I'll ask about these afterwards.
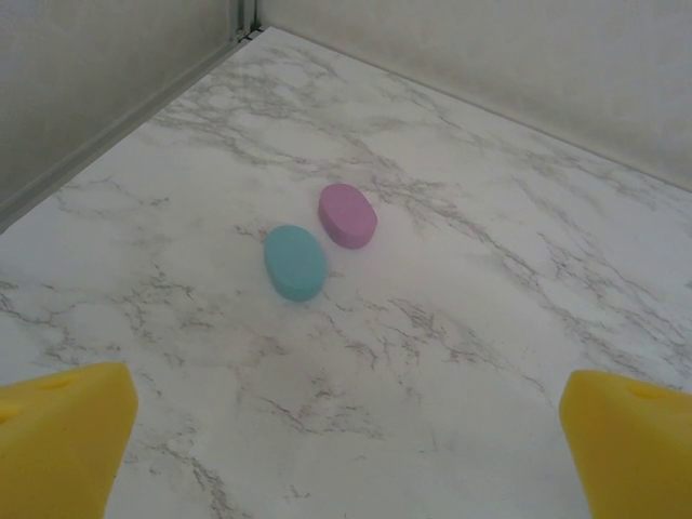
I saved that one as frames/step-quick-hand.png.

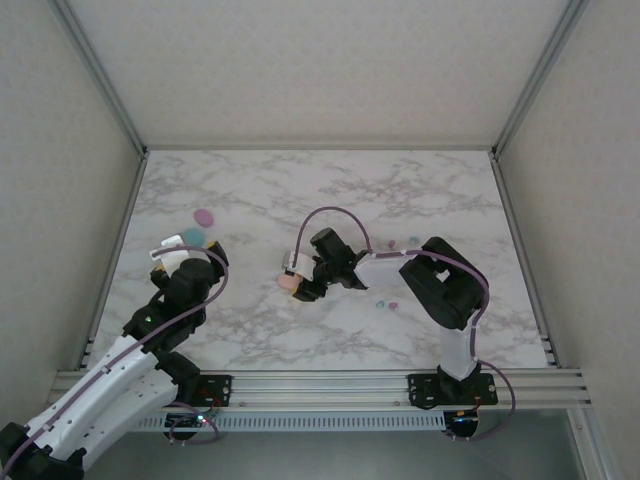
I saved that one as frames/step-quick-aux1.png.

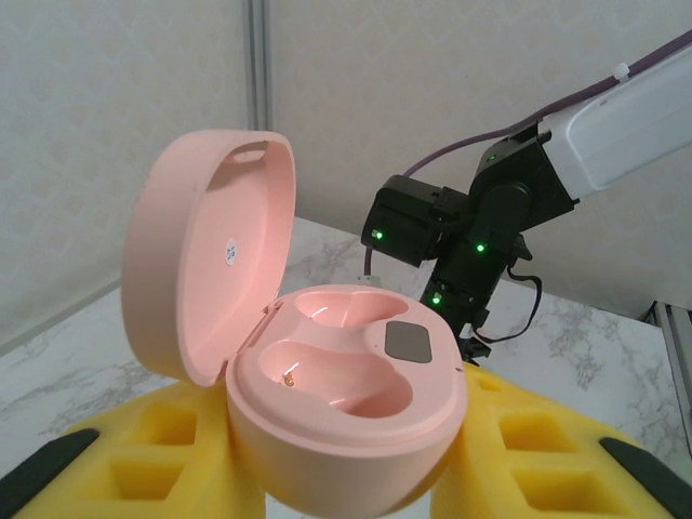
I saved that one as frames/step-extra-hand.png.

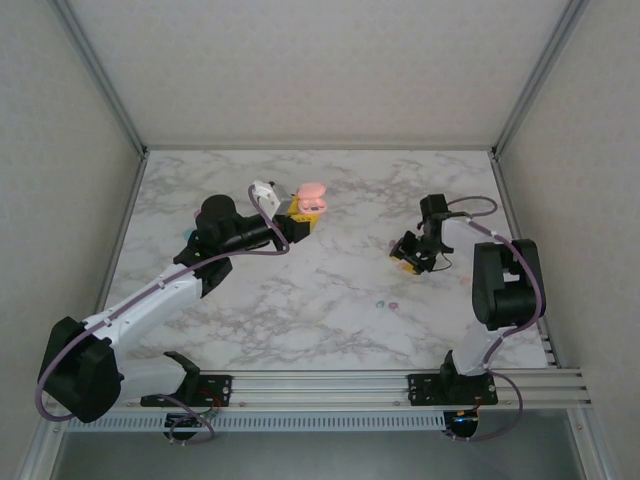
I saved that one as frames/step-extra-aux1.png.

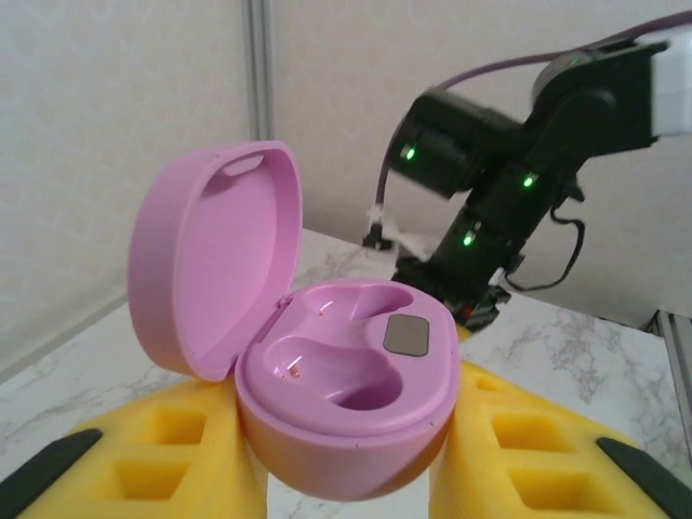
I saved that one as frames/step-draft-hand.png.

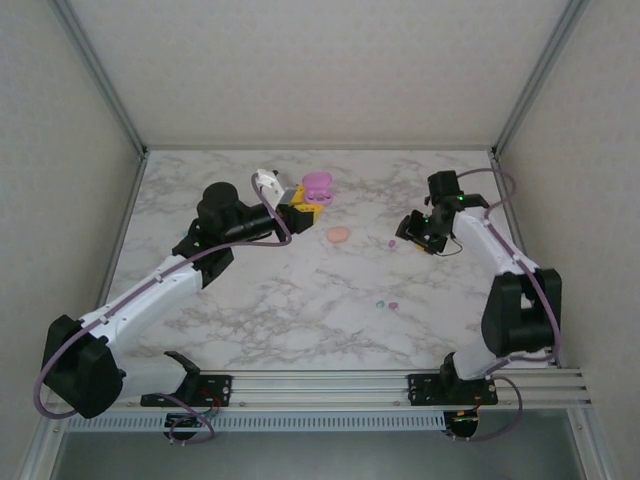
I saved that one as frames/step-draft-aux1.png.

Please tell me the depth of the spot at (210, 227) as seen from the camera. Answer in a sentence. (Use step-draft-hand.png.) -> The image puts the spot at (210, 227) at a depth of 79 mm.
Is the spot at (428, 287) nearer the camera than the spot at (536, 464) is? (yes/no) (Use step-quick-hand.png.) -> No
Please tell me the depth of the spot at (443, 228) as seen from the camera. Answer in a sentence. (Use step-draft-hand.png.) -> The spot at (443, 228) has a depth from the camera of 747 mm.
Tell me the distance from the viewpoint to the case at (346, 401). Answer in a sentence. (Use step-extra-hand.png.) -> The image puts the case at (346, 401) at a depth of 77 mm.
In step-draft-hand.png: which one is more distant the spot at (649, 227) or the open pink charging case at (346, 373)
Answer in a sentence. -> Checking the spot at (649, 227) against the open pink charging case at (346, 373), the farther from the camera turns out to be the spot at (649, 227).
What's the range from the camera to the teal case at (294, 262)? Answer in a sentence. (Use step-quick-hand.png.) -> The teal case at (294, 262) appears at a camera distance of 310 mm.
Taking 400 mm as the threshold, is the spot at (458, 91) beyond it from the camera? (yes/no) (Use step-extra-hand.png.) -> Yes
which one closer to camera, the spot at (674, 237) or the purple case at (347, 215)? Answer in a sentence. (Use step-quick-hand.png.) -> Looking at the spot at (674, 237) and the purple case at (347, 215), the camera sits closer to the purple case at (347, 215).
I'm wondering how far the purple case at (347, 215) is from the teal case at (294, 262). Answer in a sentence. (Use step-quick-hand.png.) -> The 3D distance between the teal case at (294, 262) and the purple case at (347, 215) comes to 66 mm.
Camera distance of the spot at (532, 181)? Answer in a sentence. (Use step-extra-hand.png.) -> The depth of the spot at (532, 181) is 298 mm.
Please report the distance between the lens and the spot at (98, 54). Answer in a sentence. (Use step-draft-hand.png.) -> From where the picture was taken, the spot at (98, 54) is about 497 mm away.
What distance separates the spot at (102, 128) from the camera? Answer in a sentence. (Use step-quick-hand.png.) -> The camera is separated from the spot at (102, 128) by 420 mm.
